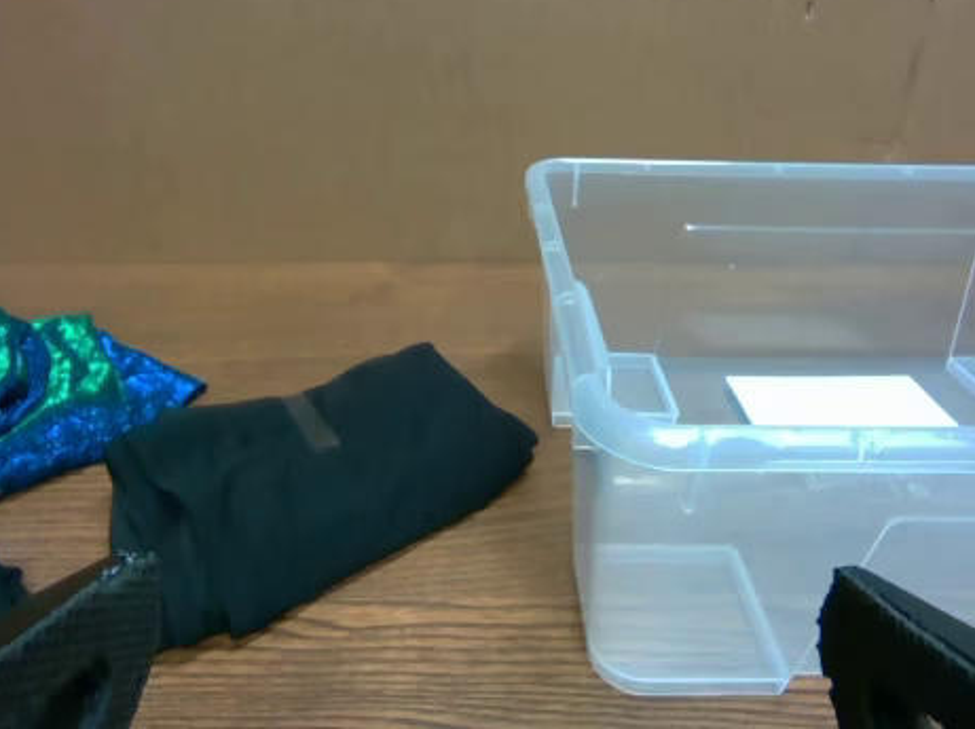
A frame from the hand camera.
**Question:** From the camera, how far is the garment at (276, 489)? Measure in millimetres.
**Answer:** About 311 millimetres.

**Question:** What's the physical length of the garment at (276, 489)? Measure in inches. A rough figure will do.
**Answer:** Maybe 7 inches.

